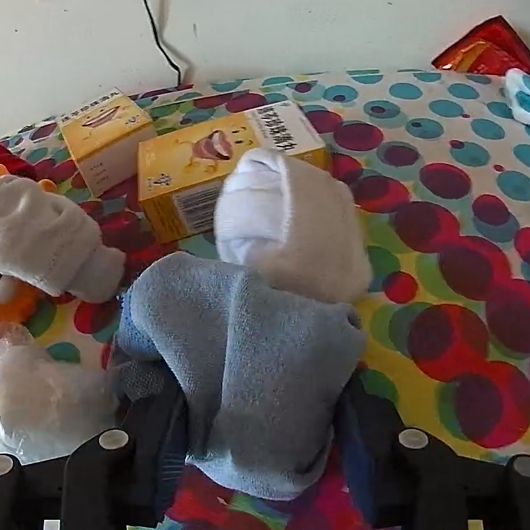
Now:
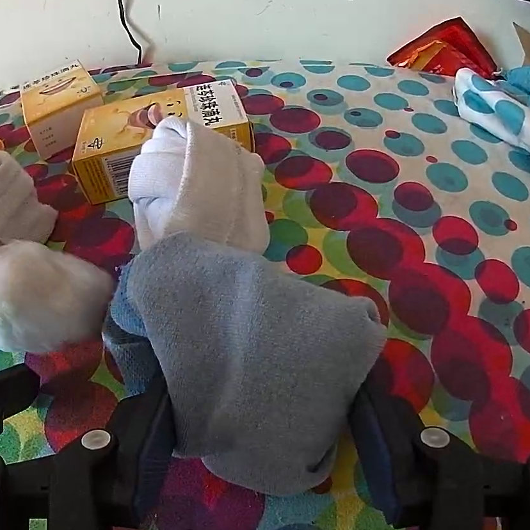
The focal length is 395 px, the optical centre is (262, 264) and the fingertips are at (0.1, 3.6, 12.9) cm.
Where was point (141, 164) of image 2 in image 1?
[232, 202]
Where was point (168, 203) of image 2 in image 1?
[271, 243]
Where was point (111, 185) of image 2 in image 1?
[183, 222]
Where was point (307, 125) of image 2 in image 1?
[372, 141]
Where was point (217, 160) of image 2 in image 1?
[316, 194]
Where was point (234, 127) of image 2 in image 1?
[310, 153]
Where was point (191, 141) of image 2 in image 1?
[287, 175]
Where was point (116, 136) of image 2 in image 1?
[185, 170]
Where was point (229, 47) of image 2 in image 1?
[272, 62]
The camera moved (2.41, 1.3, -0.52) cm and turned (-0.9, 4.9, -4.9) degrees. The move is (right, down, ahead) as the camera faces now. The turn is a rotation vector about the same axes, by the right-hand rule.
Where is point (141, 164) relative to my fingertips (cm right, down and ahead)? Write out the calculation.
Same point in image 1: (232, 202)
Lens distortion: too large to triangulate
Depth by eye: about 14.0 cm
Right of the camera: about -4.5 cm
Down from the camera: about -3.8 cm
From the fingertips = (right, down, depth) - fingertips = (-4.5, -3.8, 14.0) - (0.1, 3.6, 12.9) = (-4.6, -7.4, 1.1) cm
Between the fingers? no
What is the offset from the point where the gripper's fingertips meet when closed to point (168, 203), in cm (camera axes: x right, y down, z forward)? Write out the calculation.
Same point in image 1: (271, 243)
Lens distortion: small
Corrected for the turn = (271, 243) rotated by (0.9, -4.9, 4.9) degrees = (239, 236)
Parallax in x = 239 - 168 = 71 px
Pixels from centre = 239 - 262 = -23 px
Depth = (focal length * move right - pixels from centre * move ahead) / parallax = (395 * 2.41 - (-23) * (-0.52)) / 71 = (951.95 - 11.96) / 71 = 939.99 / 71 = 13.2 cm
Right of the camera = (x - centre x) * depth / focal length = (168 - 262) * 13.2 / 395 = -3.1 cm
Down from the camera = (y - centre y) * depth / focal length = (203 - 264) * 13.2 / 395 = -2.0 cm
From the fingertips = (right, down, depth) - fingertips = (-3.1, -2.0, 13.2) - (0.1, 3.6, 12.9) = (-3.2, -5.6, 0.3) cm
Between the fingers? no
